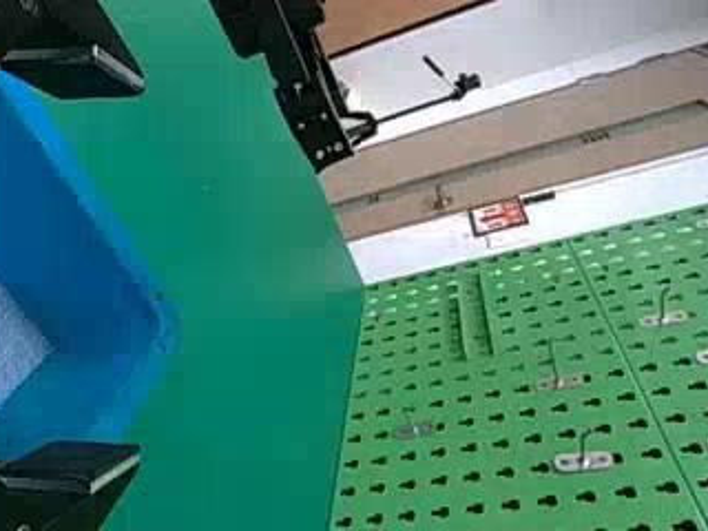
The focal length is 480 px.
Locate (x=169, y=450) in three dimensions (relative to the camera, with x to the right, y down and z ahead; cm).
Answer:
(-17.7, 17.8, 46.1)

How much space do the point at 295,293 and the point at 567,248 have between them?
63.0 centimetres

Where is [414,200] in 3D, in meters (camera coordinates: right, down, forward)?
(0.233, -0.249, 1.822)

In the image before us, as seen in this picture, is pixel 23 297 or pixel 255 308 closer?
pixel 23 297

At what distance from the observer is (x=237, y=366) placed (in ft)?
2.014

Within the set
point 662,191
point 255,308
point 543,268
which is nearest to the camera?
point 255,308

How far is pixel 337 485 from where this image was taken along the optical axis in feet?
2.540

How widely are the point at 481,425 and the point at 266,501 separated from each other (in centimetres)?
36.3

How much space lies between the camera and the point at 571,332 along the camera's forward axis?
2.804ft

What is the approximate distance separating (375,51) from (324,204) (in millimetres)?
2111

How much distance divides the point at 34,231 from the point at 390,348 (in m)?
0.764

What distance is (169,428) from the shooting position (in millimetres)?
472

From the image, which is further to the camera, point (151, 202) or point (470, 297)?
point (470, 297)

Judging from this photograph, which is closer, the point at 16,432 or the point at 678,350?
the point at 16,432

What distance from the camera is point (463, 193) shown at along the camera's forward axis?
1730 millimetres

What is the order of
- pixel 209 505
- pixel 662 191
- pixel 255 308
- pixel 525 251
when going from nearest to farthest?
pixel 209 505, pixel 255 308, pixel 525 251, pixel 662 191

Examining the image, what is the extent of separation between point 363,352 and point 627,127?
54.84 inches

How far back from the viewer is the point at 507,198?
1.591 meters

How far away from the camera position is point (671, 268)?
35.23 inches

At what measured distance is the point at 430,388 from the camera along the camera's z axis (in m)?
0.873

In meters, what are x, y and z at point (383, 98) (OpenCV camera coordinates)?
(0.187, -1.037, 2.965)

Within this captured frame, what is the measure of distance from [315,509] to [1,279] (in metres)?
0.529

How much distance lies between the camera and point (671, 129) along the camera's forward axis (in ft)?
5.203
